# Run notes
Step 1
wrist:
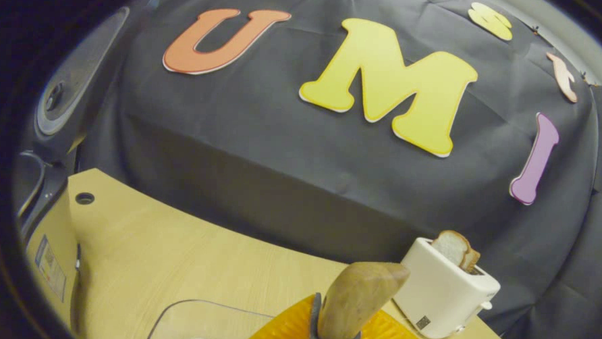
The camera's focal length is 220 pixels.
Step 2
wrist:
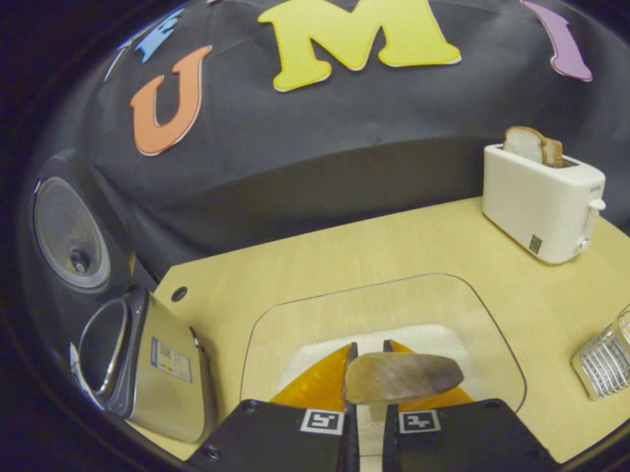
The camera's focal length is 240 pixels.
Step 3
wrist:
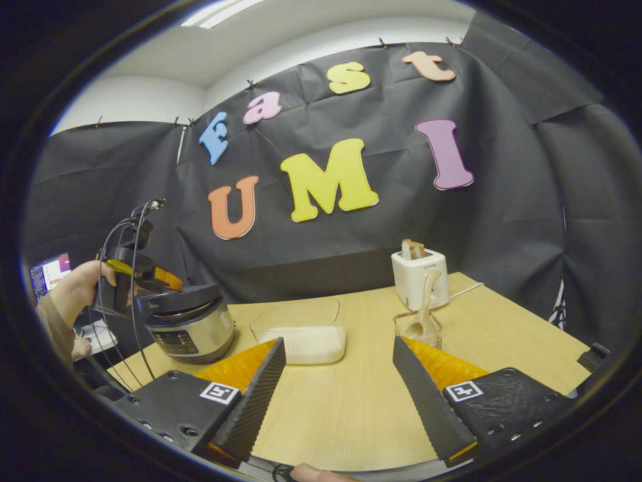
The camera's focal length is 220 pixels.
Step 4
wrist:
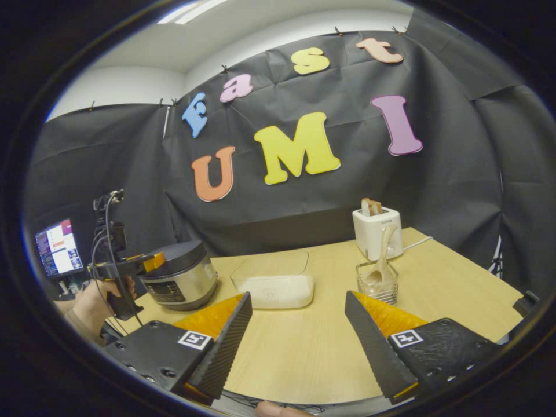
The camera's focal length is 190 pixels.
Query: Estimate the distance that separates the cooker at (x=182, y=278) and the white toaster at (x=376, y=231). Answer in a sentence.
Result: It comes to 573 mm.
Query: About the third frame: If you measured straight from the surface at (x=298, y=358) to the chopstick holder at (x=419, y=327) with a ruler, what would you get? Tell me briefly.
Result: About 257 mm.
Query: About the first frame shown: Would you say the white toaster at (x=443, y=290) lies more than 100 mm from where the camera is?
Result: Yep
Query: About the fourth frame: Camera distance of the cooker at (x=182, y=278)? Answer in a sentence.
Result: The depth is 435 mm.
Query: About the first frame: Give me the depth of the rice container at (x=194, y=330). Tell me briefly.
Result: Somewhere near 174 mm.
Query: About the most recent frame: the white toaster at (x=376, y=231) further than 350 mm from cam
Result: Yep
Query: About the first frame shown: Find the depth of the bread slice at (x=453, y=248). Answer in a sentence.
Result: Its depth is about 321 mm.
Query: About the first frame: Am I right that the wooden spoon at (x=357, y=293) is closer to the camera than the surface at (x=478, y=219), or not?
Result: Yep
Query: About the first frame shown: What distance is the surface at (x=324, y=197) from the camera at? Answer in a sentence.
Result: That's 457 mm.
